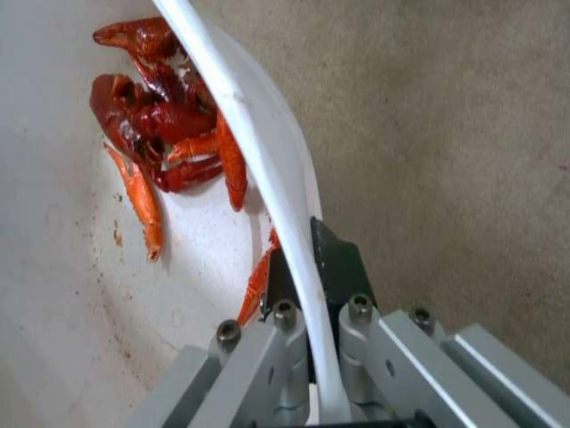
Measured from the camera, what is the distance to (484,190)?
58.5 cm

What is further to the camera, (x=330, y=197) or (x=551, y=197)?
(x=330, y=197)

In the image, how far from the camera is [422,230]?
0.650m

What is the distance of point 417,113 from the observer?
24.54 inches

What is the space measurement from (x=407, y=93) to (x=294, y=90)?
0.272 metres

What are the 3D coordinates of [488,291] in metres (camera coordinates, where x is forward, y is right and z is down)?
(0.606, 0.428, 0.119)

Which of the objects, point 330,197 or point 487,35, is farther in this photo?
point 330,197

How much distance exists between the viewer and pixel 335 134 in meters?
0.712

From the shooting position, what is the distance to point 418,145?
2.066 feet

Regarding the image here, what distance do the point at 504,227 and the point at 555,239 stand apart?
0.261 ft

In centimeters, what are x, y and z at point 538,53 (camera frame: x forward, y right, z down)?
(51.9, 45.6, -22.0)

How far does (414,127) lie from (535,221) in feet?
0.860

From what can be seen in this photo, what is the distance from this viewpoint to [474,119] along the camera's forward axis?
57.6cm

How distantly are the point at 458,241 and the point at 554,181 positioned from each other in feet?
0.583

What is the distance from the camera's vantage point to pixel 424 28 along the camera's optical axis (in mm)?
597

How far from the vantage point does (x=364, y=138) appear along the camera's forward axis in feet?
2.235
